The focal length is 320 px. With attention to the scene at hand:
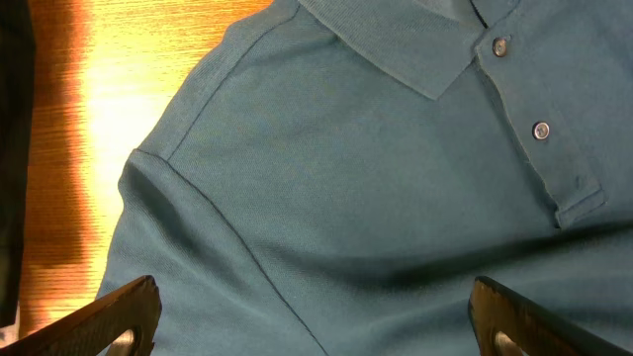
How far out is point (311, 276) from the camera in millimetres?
205

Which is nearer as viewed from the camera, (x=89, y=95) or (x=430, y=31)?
(x=430, y=31)

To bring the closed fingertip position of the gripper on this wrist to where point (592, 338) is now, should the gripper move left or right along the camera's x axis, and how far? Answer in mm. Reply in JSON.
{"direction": "right", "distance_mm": 53}

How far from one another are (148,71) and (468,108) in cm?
20.3

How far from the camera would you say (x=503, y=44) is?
18.1 centimetres

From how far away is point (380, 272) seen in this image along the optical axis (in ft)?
0.683

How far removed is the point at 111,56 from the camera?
206 mm

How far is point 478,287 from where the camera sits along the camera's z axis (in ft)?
0.300

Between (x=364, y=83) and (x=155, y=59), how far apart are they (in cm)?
13.5

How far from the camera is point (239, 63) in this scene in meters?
0.193

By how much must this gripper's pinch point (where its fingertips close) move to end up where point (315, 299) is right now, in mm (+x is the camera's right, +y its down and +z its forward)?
(0, 43, 108)

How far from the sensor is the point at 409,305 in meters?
0.203

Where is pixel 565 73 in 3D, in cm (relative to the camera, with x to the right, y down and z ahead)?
(14.3, -6.0, 18.3)

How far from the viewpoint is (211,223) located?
203 mm

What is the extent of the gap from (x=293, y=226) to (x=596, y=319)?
20.0 cm

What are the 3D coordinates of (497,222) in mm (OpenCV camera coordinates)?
(113, 28, 200)

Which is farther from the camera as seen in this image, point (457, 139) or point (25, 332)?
point (25, 332)

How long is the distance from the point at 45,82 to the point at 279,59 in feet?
0.507

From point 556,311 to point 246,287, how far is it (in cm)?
19.7

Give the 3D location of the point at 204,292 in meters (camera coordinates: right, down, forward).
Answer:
(-0.073, 0.073, 0.206)

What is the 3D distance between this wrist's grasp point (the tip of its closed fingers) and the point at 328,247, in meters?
0.113

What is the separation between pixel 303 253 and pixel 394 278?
0.201ft

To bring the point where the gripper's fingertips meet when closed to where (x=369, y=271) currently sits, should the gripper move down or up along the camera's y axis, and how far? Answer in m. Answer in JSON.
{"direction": "down", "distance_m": 0.027}

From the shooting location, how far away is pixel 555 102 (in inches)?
7.27
